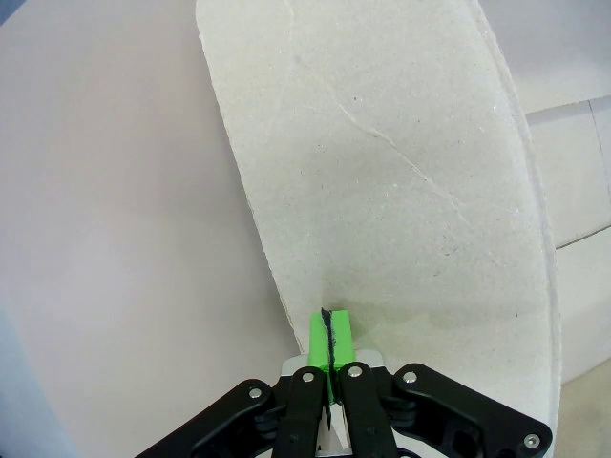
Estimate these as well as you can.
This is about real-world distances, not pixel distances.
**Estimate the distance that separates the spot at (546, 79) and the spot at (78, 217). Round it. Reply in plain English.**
The distance separating the spot at (546, 79) and the spot at (78, 217) is roughly 38 cm.

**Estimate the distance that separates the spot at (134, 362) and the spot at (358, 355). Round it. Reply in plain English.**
The distance separating the spot at (134, 362) and the spot at (358, 355) is roughly 24 cm.

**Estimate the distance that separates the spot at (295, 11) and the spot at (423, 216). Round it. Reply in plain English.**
The distance separating the spot at (295, 11) and the spot at (423, 216) is roughly 10 cm.

